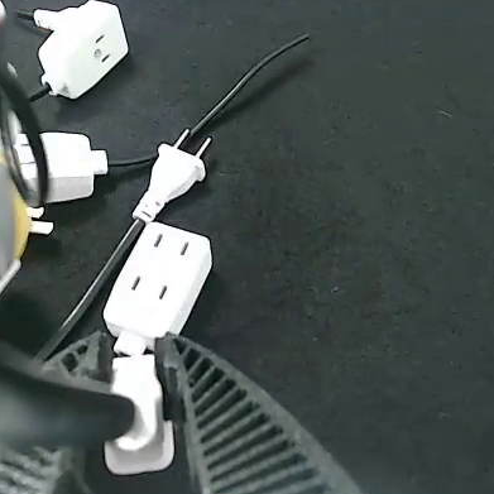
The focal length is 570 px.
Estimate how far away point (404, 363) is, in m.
0.22
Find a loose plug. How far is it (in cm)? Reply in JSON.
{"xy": [173, 172], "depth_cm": 26.5}
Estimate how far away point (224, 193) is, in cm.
26.9
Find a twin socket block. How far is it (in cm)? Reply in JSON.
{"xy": [161, 277], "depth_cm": 22.8}
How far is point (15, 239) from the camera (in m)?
0.20
